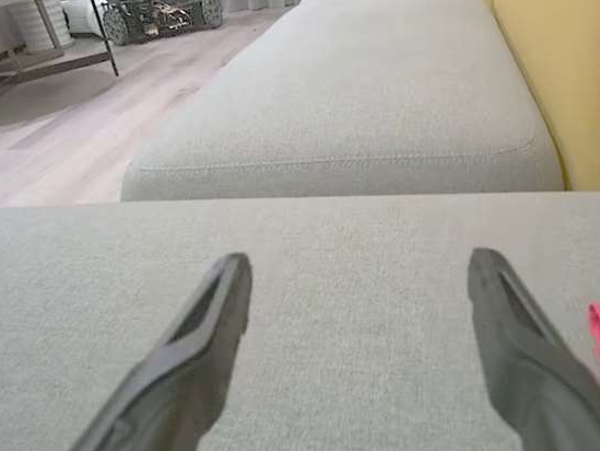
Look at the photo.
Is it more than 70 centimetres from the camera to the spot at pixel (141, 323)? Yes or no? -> No.
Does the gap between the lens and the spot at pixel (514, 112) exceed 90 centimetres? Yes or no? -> No.
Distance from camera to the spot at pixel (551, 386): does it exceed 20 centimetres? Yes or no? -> No.
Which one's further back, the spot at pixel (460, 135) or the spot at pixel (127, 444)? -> The spot at pixel (460, 135).
